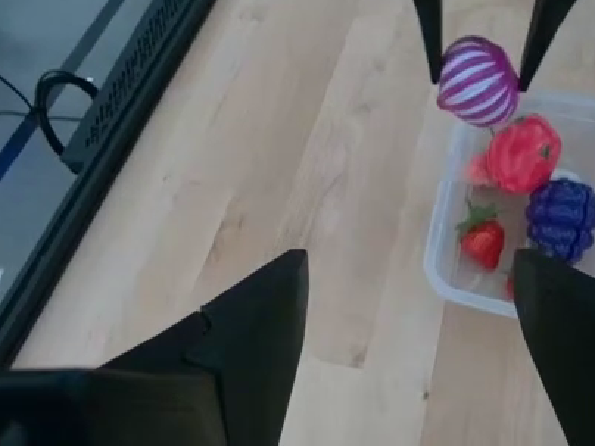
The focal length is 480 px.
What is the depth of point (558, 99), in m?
0.357
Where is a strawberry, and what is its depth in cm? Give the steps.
Pixel: (479, 230)
Edges: (475, 261), (486, 206)
Size in pixels = √((486 - 475)² + (261 - 206)²) = 56 px
Physical size ≈ 4.1 cm
Depth = focal length × physical size / size in pixels = 480 × 4.1 / 56 = 35.1 cm
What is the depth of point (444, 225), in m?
0.316
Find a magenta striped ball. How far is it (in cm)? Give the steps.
Pixel: (479, 97)
Edges: (477, 37), (477, 125)
Size in pixels = 125 - 37 = 88 px
Physical size ≈ 5.0 cm
Depth = focal length × physical size / size in pixels = 480 × 5.0 / 88 = 27.3 cm
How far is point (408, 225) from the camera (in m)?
0.375
